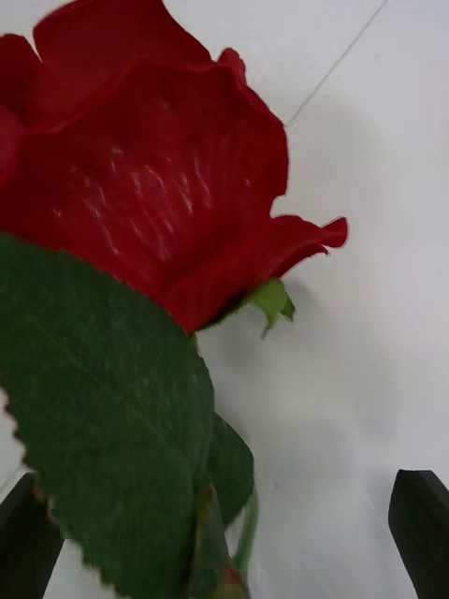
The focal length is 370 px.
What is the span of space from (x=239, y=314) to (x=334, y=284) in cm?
3.1

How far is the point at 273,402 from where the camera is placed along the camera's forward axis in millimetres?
116

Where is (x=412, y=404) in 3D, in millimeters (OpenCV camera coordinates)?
(60, 32, 114)

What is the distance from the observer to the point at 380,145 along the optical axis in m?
0.111

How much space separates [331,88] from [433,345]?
85 millimetres

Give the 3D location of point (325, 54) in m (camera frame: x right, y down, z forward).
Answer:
(0.032, -0.075, 0.111)

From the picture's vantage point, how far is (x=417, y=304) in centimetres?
11.2

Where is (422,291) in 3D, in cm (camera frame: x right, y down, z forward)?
(6.2, -0.3, 11.2)

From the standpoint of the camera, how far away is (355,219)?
0.368 feet

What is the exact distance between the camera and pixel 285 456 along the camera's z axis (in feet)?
0.383

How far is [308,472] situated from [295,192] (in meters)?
0.088

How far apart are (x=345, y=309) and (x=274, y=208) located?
1.50 inches

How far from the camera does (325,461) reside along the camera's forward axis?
0.116 meters

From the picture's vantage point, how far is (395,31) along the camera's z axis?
10.9 centimetres

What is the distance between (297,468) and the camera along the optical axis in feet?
0.382

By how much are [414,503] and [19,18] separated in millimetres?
179

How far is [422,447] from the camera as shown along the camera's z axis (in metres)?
0.114
